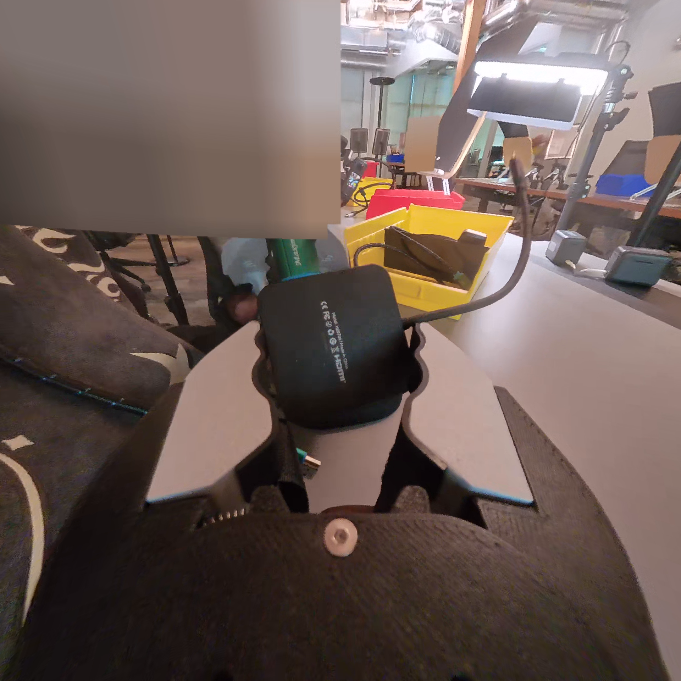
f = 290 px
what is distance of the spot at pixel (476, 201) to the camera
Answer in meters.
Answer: 4.776 m, roughly.
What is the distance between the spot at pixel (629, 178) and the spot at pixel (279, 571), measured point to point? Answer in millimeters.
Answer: 2615 mm
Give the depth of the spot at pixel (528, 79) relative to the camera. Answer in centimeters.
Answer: The depth is 64.9 cm.
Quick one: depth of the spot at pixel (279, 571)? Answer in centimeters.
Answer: It's about 4.6 cm away.
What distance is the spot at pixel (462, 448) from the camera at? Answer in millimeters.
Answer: The camera is 70 mm from the spot at pixel (462, 448).
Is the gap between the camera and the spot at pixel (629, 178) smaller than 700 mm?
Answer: No.
